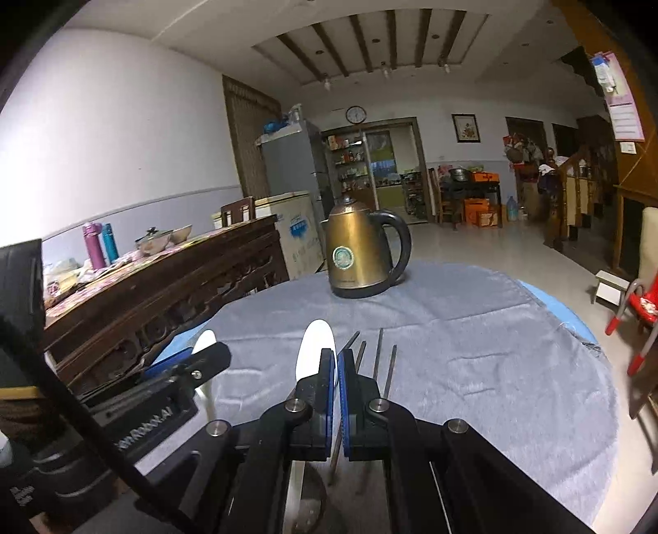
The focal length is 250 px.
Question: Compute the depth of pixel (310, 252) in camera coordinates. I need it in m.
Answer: 2.581

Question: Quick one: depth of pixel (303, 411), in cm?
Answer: 7.6

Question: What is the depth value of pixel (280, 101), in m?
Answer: 3.401

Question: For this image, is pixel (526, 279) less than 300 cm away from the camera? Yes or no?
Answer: Yes

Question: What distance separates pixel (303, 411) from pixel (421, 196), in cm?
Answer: 512.0

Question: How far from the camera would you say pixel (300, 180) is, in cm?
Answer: 285.3

